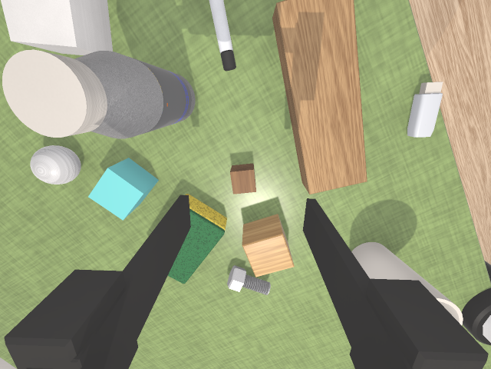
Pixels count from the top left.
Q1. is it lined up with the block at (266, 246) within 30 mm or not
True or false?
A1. False

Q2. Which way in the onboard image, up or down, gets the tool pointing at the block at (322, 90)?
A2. up

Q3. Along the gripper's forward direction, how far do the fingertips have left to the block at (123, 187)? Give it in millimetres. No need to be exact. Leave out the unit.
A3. 58

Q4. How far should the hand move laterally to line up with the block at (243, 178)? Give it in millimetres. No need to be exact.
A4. left: 4

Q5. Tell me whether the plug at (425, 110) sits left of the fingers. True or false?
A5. False

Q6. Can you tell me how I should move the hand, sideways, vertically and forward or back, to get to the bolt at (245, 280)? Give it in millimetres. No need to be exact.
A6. left: 2, down: 134, forward: 81

